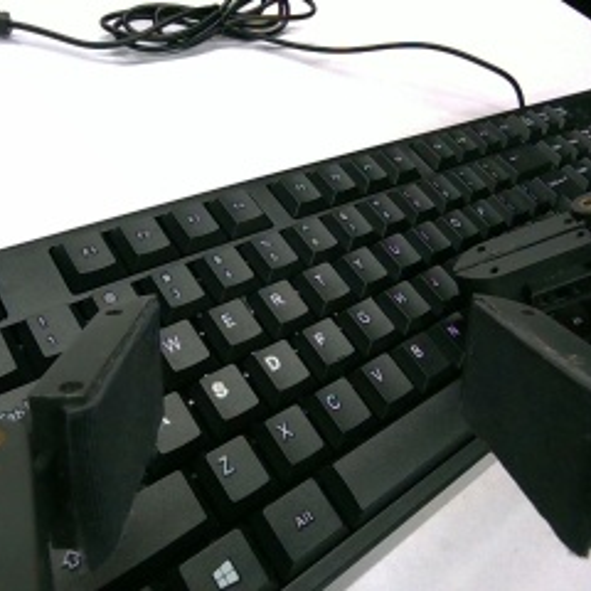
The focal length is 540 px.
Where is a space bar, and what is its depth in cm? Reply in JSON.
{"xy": [377, 471], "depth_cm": 14.5}
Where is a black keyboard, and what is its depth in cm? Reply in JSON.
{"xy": [291, 264], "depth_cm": 18.0}
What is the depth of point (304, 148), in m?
0.26
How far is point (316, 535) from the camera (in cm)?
13.1
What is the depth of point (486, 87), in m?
0.36
